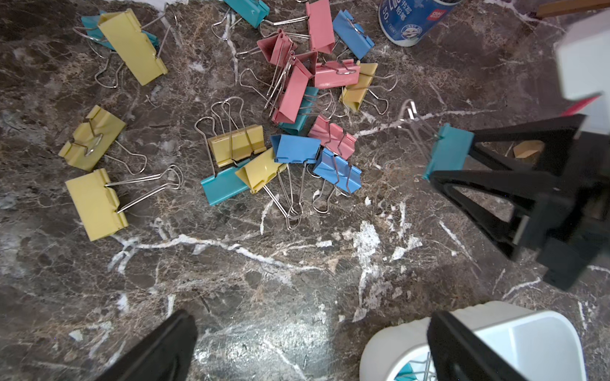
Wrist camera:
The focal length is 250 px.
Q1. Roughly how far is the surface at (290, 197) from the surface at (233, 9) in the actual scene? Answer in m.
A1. 0.198m.

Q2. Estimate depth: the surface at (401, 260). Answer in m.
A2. 0.292m.

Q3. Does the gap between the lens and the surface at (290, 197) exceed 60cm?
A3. No.

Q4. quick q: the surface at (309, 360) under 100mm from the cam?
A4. No.

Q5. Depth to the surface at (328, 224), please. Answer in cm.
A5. 27.4cm.

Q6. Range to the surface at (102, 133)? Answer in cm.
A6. 21.6cm.

